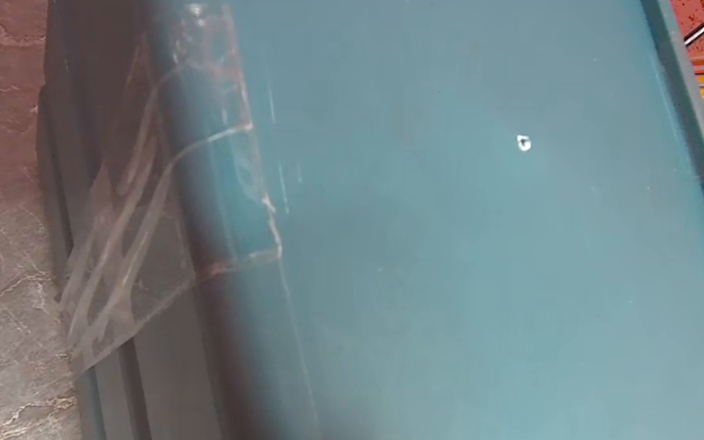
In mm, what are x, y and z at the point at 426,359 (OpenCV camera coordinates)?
(15, 28, 114)

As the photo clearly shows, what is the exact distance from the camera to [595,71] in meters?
0.181

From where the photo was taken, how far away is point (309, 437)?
0.087 m

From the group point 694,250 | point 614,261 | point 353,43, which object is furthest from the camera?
point 694,250

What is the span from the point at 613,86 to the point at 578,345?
3.23 inches

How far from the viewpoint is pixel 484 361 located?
0.405 ft

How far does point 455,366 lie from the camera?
0.118 metres

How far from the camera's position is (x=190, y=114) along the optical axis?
96 millimetres

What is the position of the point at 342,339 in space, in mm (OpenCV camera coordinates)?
(-3, 22, 104)

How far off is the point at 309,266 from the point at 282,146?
0.023 metres

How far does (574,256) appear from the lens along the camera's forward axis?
0.497ft

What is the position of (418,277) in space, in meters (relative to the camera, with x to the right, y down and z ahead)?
(0.013, 0.012, 0.119)

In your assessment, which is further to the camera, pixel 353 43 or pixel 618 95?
pixel 618 95

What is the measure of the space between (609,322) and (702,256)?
0.056 m

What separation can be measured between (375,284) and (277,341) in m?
0.029

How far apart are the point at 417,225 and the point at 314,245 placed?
0.028 m

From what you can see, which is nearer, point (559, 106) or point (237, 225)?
point (237, 225)

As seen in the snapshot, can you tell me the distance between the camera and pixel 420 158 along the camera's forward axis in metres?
0.130

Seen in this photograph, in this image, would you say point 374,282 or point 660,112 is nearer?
point 374,282

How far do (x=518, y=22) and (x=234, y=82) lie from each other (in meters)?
0.098

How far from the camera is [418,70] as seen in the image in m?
0.138

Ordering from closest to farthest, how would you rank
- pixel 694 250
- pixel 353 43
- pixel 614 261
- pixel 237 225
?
pixel 237 225, pixel 353 43, pixel 614 261, pixel 694 250

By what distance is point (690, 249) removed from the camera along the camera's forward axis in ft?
0.603
